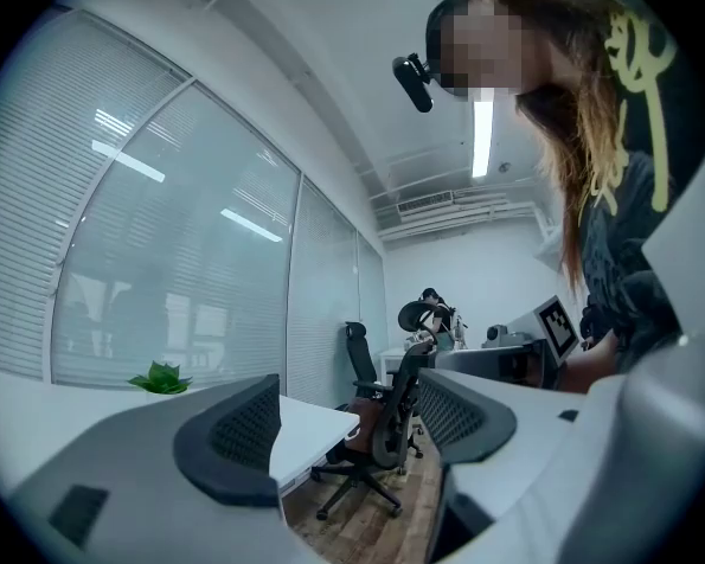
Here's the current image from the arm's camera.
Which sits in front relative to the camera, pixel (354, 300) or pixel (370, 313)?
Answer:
pixel (354, 300)
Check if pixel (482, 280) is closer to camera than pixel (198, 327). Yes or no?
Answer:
No.
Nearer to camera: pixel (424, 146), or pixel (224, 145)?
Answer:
pixel (224, 145)
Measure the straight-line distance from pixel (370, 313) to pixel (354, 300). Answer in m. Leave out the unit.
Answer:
0.44
